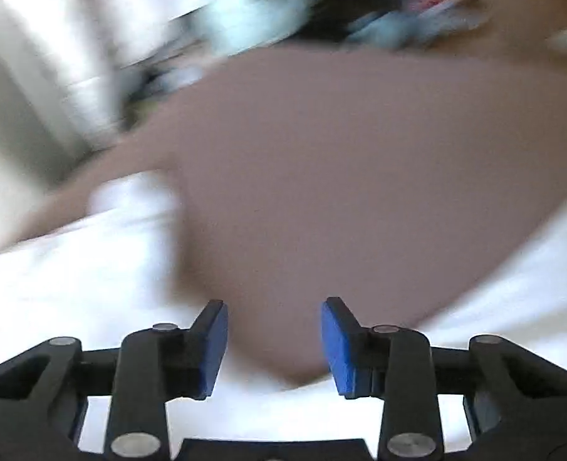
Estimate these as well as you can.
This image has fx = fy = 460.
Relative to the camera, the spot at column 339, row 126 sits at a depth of 52.2 cm.
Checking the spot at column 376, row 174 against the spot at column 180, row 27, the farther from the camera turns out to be the spot at column 180, row 27.
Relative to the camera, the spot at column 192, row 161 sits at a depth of 58.5 cm.
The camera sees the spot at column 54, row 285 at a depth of 44.6 cm.
